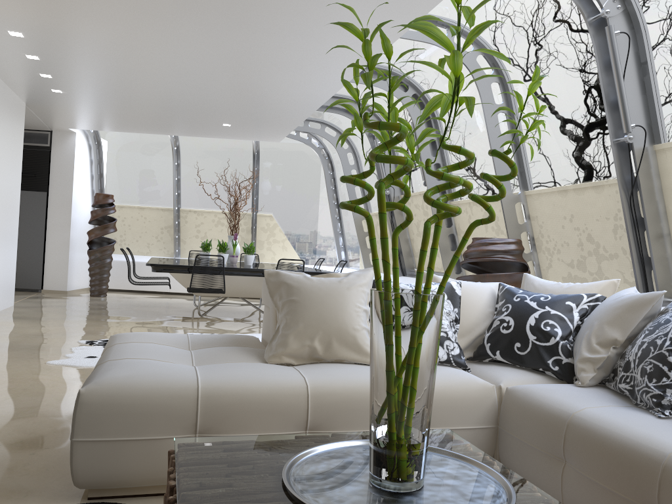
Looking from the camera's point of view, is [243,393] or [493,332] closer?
[243,393]

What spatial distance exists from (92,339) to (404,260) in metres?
4.47

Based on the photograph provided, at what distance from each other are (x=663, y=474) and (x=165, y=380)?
1.82 m

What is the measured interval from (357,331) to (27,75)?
5983 mm

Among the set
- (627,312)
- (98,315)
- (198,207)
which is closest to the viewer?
(627,312)

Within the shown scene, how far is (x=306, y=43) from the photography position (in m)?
5.26

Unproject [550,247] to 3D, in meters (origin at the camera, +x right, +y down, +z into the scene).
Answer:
(2.03, -0.04, 5.51)

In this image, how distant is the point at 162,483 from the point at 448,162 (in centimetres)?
558

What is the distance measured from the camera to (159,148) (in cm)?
1136

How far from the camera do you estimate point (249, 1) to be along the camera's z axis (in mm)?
4434

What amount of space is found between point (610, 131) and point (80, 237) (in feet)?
31.3

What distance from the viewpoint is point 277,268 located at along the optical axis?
725cm

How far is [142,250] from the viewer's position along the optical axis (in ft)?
39.0

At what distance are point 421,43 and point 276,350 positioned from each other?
428 cm

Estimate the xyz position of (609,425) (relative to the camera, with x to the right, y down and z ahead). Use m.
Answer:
(1.00, 0.64, 2.13)

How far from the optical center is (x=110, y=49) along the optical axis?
5.75m

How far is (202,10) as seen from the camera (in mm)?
4660

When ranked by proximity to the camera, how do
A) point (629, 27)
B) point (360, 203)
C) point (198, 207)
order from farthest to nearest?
point (198, 207)
point (629, 27)
point (360, 203)

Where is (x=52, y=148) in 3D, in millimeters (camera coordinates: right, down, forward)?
(-5079, -1850, 10415)

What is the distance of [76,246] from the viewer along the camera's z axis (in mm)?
10731

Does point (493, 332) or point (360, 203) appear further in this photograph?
point (493, 332)

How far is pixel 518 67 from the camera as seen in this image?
17.7 ft

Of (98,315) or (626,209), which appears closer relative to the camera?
(626,209)
